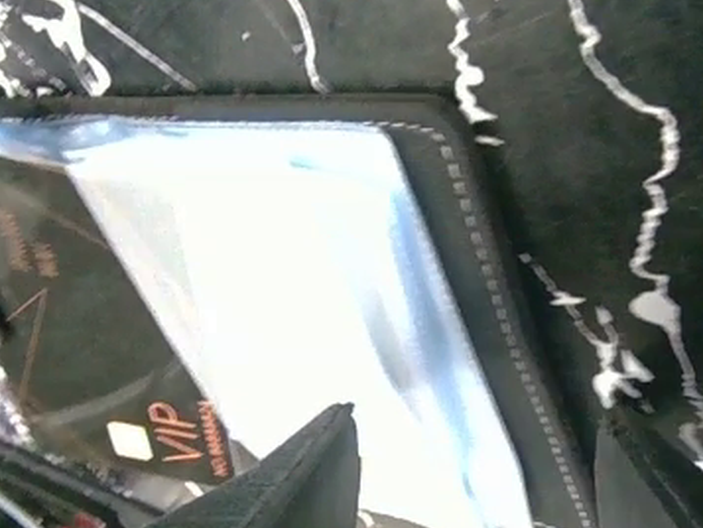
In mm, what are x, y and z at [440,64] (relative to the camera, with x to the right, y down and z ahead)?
(12, -26, 114)

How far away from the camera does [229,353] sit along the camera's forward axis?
0.191 metres

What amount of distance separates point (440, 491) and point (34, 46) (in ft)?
0.390

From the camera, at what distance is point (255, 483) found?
0.346 feet

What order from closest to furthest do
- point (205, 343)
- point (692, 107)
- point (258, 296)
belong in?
point (692, 107)
point (258, 296)
point (205, 343)

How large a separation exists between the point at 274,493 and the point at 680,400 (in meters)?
0.068

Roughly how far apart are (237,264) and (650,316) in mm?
79

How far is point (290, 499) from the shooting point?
3.91 inches

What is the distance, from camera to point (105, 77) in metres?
0.166

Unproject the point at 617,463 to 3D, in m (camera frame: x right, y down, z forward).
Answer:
(0.039, 0.029, 0.119)

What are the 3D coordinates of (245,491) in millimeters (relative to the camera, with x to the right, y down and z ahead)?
(-12, 27, 102)

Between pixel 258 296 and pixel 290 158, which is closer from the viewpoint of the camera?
pixel 290 158

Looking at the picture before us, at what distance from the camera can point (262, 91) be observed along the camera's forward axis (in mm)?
141

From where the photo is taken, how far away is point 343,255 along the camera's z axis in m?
0.145

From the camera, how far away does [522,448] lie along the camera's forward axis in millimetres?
161

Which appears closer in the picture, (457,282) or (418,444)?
(457,282)

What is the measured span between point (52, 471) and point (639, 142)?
0.471 m

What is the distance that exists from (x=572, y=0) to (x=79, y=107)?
0.111 metres

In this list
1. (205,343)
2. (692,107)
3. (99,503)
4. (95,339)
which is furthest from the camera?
(99,503)

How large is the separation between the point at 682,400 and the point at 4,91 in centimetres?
15.0

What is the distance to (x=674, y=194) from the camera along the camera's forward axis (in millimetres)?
104

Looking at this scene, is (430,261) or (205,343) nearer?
(430,261)

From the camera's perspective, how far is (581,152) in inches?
4.28
